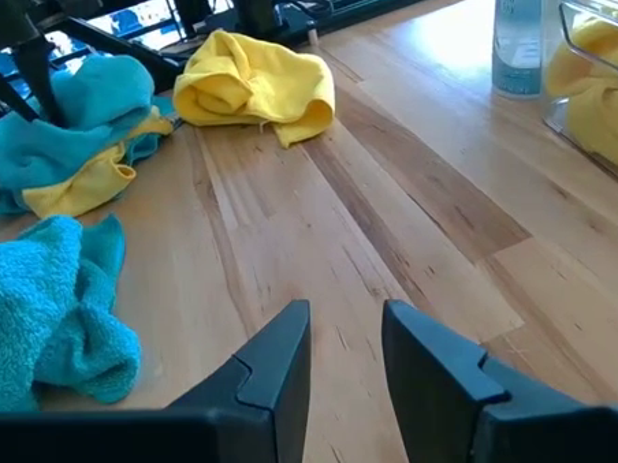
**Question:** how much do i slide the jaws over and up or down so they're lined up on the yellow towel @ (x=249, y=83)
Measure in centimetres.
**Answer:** About 7.5 centimeters to the left and 4.8 centimeters up.

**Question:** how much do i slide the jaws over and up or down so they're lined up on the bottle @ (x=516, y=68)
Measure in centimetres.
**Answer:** About 16.1 centimeters to the right and 6.2 centimeters up.

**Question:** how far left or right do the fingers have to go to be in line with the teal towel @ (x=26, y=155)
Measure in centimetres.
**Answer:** It comes to 24.9 centimeters to the left.

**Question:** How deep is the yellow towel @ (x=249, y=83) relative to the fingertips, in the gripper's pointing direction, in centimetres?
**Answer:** About 38.6 centimeters, forward only.

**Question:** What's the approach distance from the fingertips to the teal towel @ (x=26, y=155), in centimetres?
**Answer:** About 27.2 centimeters.

